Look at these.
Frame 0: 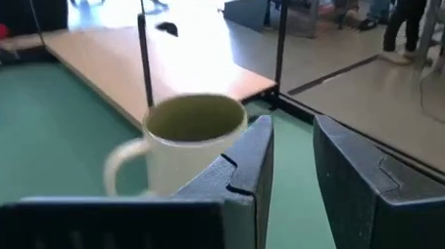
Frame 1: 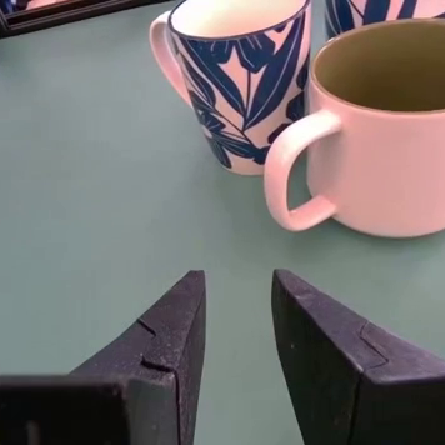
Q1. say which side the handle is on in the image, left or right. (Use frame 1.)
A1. Right.

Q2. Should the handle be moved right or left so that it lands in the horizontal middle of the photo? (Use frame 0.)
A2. Right.

